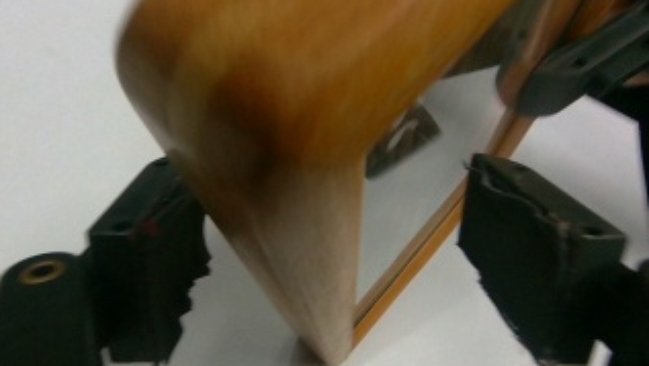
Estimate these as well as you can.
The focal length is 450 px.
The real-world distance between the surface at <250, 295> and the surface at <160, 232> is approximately 12.3 cm.
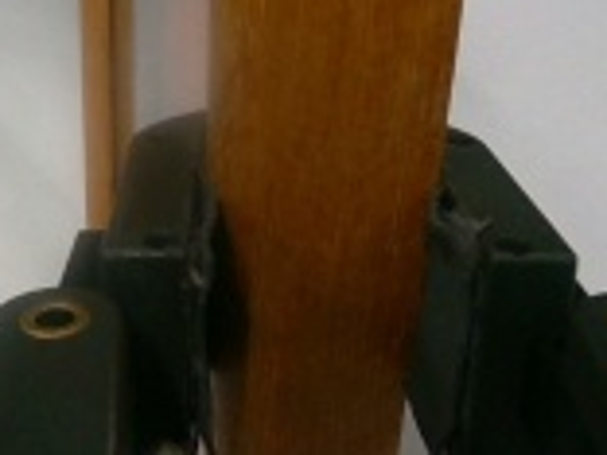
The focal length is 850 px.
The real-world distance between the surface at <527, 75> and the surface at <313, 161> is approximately 23.9 cm.
